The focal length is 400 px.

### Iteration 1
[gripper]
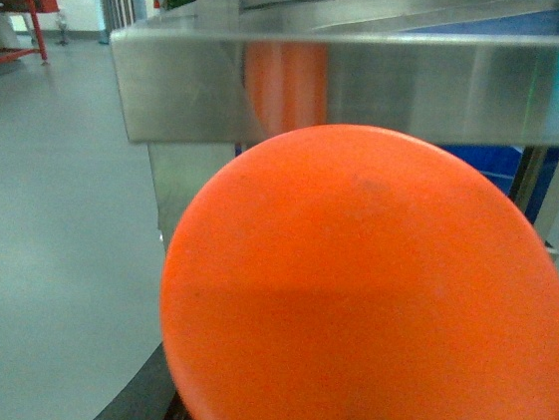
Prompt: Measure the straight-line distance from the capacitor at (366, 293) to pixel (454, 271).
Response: 1.5 cm


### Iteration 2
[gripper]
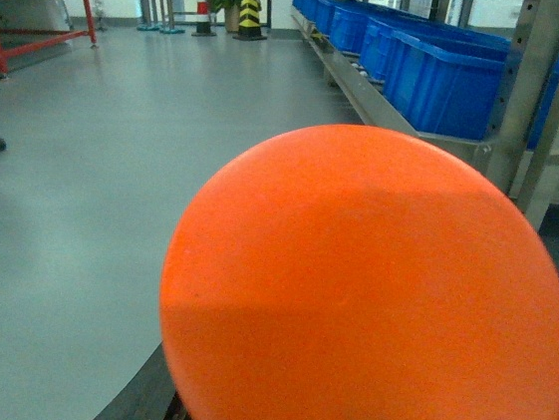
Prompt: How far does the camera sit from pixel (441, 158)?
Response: 8.2 cm

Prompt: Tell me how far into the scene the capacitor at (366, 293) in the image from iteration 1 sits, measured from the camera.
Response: 6.4 cm


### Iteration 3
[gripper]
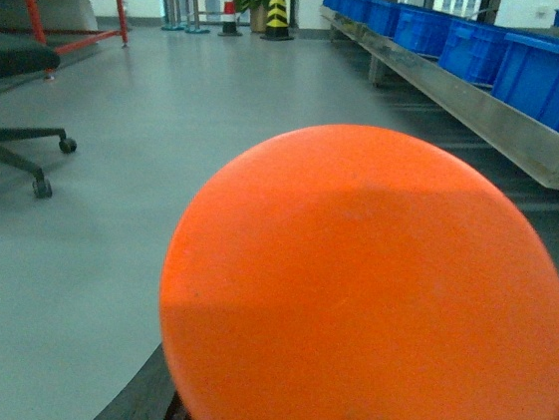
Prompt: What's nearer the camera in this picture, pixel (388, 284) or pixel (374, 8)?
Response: pixel (388, 284)

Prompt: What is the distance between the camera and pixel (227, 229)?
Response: 7.6 cm

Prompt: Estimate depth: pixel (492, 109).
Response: 102.6 cm

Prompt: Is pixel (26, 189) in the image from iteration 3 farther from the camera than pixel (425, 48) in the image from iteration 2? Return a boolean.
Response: true


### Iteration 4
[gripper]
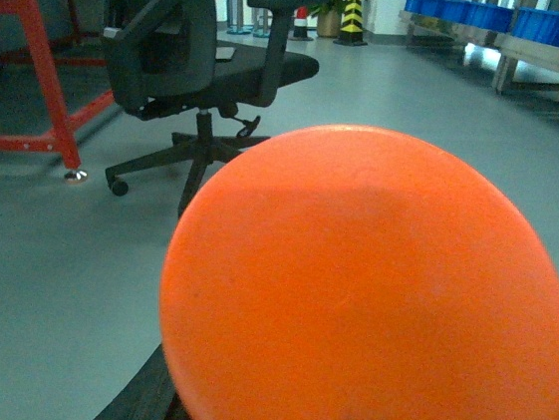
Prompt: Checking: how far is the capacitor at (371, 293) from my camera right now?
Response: 6.7 cm


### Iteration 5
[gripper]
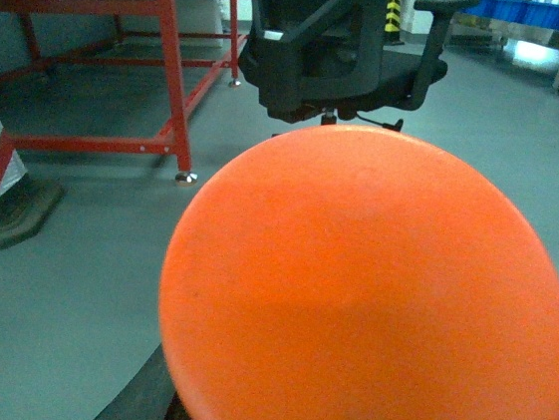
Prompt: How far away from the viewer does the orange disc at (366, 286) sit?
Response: 6.5 cm

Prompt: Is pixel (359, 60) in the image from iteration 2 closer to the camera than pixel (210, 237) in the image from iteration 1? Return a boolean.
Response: false

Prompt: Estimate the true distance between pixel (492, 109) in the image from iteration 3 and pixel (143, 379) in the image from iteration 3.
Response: 114.3 cm

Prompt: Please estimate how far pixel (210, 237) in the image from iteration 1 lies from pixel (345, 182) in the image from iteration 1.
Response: 2.5 cm

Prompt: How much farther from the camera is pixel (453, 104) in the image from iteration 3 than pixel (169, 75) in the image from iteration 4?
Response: 26.2 cm

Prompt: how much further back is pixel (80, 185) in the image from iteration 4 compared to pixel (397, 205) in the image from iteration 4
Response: 130.6 cm

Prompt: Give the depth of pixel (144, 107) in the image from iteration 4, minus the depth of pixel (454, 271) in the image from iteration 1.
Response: 102.8 cm

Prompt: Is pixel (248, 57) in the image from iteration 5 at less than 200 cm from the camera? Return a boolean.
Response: true

